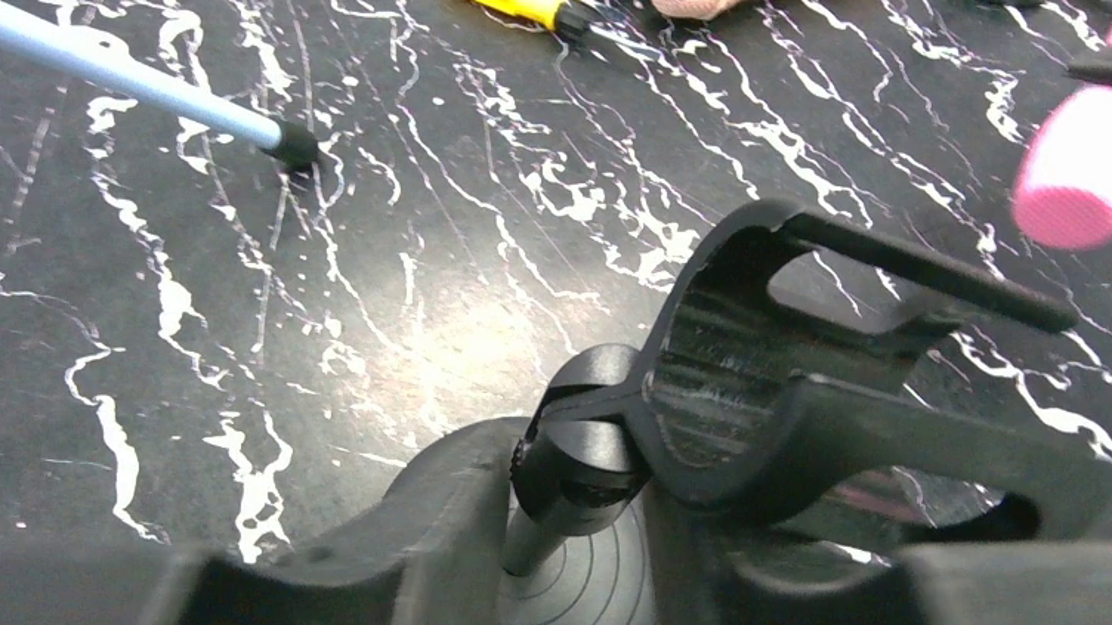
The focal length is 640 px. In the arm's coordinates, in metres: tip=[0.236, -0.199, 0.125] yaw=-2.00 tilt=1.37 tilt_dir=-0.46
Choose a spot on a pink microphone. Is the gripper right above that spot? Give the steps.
Pink microphone: pixel (1099, 155)
Spot straight below the gripper: (574, 436)
Offset right in the picture ~ 0.201 m
Offset up in the picture ~ 0.127 m
Picture right, in the arm's axes = (cos(yaw), sin(yaw)) = (cos(-2.00), sin(-2.00)) = (-0.416, -0.909)
Picture up, in the arm's axes = (-sin(yaw), cos(yaw)) = (0.909, -0.416)
Move = offset right * picture right + offset up * picture up = 0.201 * (-0.416, -0.909) + 0.127 * (0.909, -0.416) = (0.032, -0.236) m
Goal = tip + move = (0.236, -0.199) + (0.032, -0.236) = (0.268, -0.435) m
Length of the move = sqrt(0.032**2 + (-0.236)**2) = 0.238 m
Lined up (within 0.02 m)? 0.238 >= 0.02, so no
